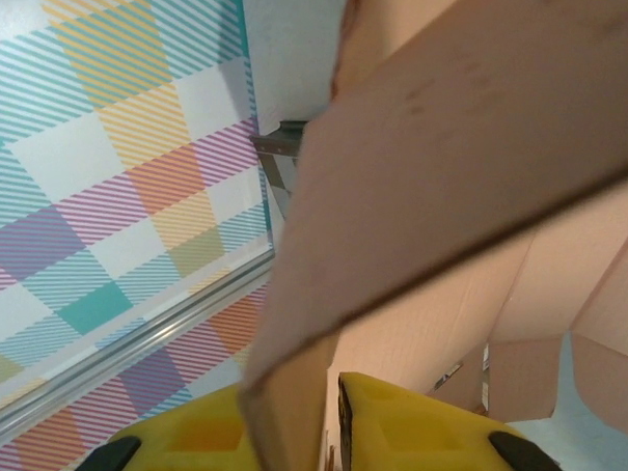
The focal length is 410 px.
(1) How far away from the viewer does pixel (253, 221) sit?
1: 116.7cm
2: 71.2cm
Solution: 2
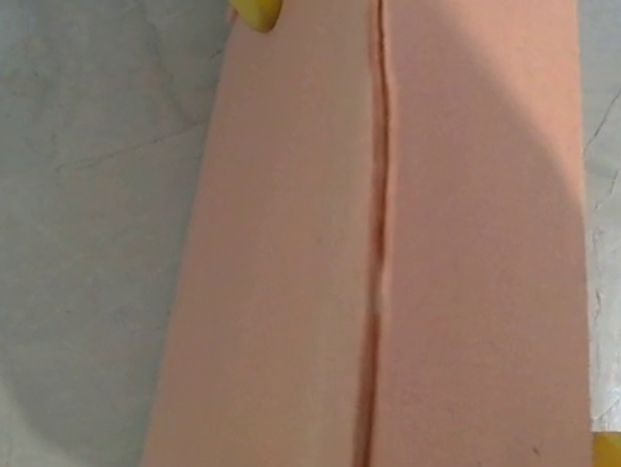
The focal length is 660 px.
(2) How far away from the viewer does pixel (64, 148) sit?
1: 10.5cm
2: 19.3cm
Solution: 2
